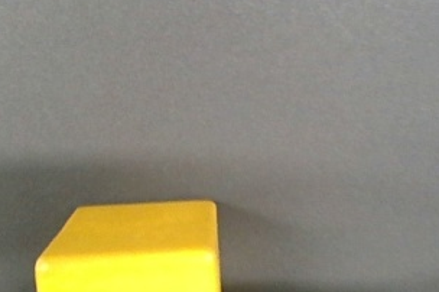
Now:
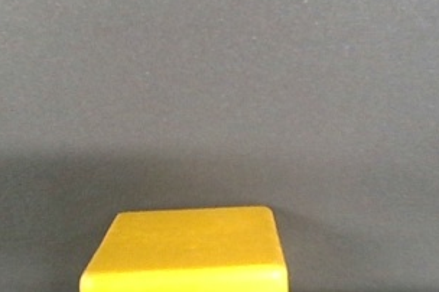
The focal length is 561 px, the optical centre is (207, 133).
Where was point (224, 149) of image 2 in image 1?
[173, 150]
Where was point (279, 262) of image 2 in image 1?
[212, 247]
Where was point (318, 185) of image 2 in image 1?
[258, 182]
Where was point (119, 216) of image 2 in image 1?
[77, 209]
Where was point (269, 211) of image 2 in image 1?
[212, 205]
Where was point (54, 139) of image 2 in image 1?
[19, 141]
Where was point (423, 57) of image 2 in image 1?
[351, 66]
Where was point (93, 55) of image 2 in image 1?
[53, 65]
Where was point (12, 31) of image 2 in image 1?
out of view
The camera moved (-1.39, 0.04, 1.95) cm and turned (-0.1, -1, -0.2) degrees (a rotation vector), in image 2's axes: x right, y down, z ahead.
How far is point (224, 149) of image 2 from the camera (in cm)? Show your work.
In image 1: (173, 150)
Lens distortion: small
Corrected for the turn = (173, 150) rotated by (0.1, 1, 0.2) degrees = (183, 149)
Disparity in x = 183 - 224 = -41 px
Pixels from centre = 183 - 207 = -24 px
Depth = (focal length * move right - pixels from centre * move ahead) / disparity = (561 * (-1.39) - (-24) * 1.95) / (-41) = (-779.79 - (-46.8)) / (-41) = -732.99 / (-41) = 17.9 cm
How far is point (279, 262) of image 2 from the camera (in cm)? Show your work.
In image 1: (212, 247)
Lens distortion: small
Corrected for the turn = (212, 247) rotated by (0.1, 1, 0.2) degrees = (221, 246)
Disparity in x = 221 - 279 = -58 px
Pixels from centre = 221 - 207 = 14 px
Depth = (focal length * move right - pixels from centre * move ahead) / disparity = (561 * (-1.39) - 14 * 1.95) / (-58) = (-779.79 - 27.3) / (-58) = -807.09 / (-58) = 13.9 cm
